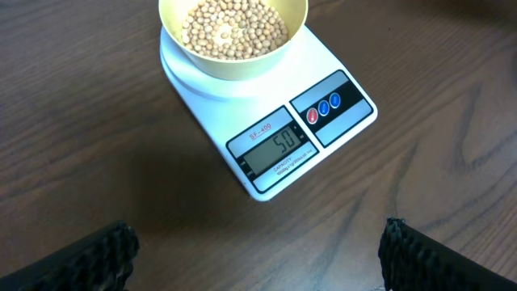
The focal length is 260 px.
Prompt: Regarding the picture, is the bowl at <224, 69> down or up from the scale at <279, 118>?
[A] down
[B] up
Response: [B] up

Prompt: Relative to the display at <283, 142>, is the bowl at <224, 69> up or down in the image?
[A] up
[B] down
Response: [A] up

